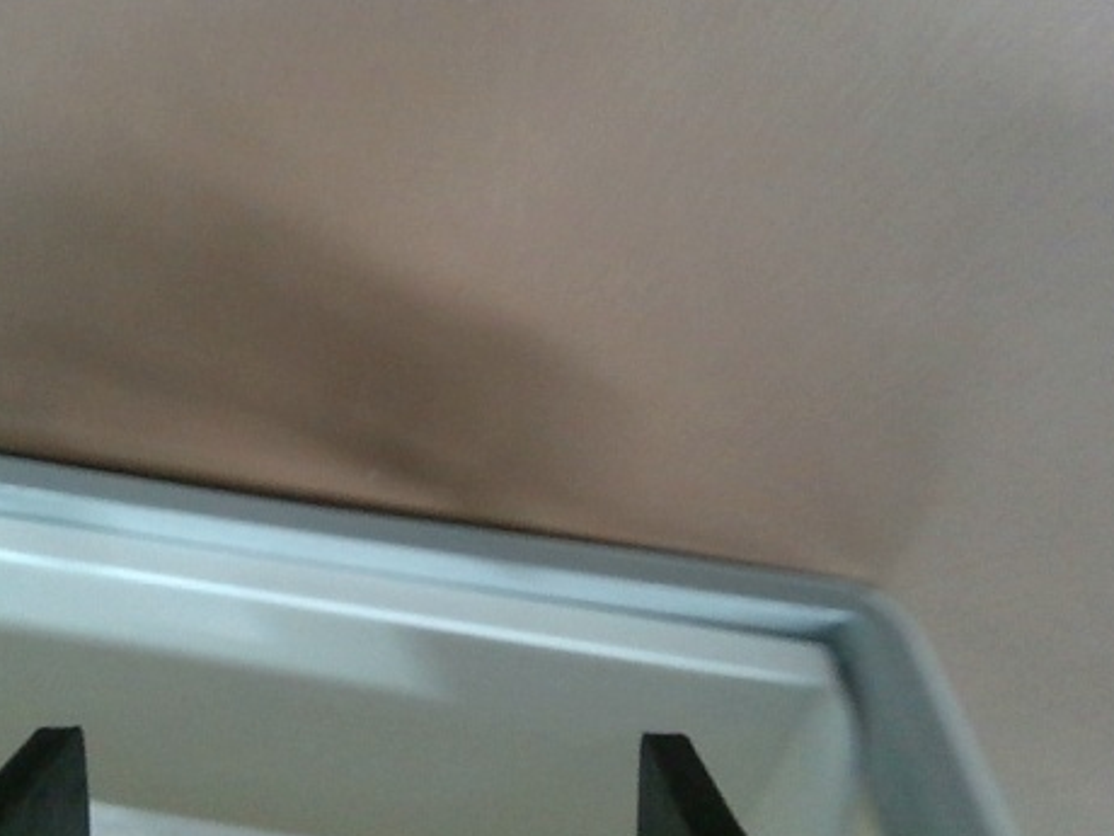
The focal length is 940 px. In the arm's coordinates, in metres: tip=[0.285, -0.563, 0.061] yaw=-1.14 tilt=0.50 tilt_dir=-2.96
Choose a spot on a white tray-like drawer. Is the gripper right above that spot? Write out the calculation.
White tray-like drawer: at (366, 553)
Going straight down, the gripper lands at: (401, 602)
Gap right in the picture ≈ -0.010 m
Gap up in the picture ≈ 0.005 m
Picture right, in the arm's axes = (cos(yaw), sin(yaw)) = (cos(-1.14), sin(-1.14)) = (0.418, -0.909)
Picture up, in the arm's axes = (-sin(yaw), cos(yaw)) = (0.909, 0.418)
Move = gap right × picture right + gap up × picture up = -0.010 × (0.418, -0.909) + 0.005 × (0.909, 0.418) = (0.000, 0.011) m
New position = tip + move = (0.285, -0.563) + (0.000, 0.011) = (0.285, -0.552) m
Distance to move = √(0.000² + 0.011²) = 0.011 m
Lined up (within 0.02 m)? 0.011 < 0.02, so yes
